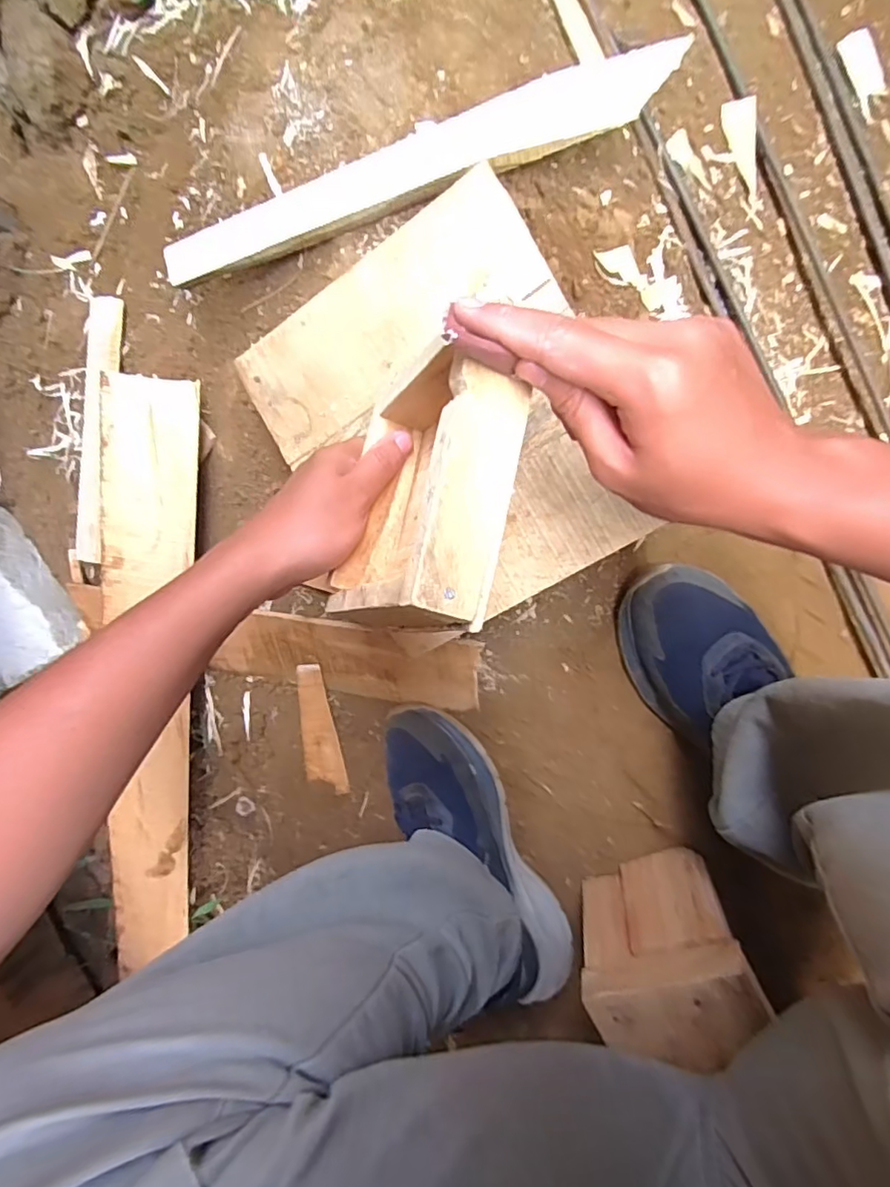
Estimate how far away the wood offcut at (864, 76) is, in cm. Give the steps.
Opposite edges: (839, 40), (872, 122)
True size ≈ 7.4 cm
Apparent size = √((872 - 839)² + (122 - 40)²) = 88 px
Focal length ≈ 570 px
Depth = focal length × true size / apparent size = 570 × 7.4 / 88 = 47.9 cm
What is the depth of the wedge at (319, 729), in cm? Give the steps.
Opposite edges: (306, 664), (338, 795)
True size ≈ 14.4 cm
Apparent size = √((338 - 306)² + (795 - 664)²) = 135 px
Depth = focal length × true size / apparent size = 570 × 14.4 / 135 = 60.8 cm
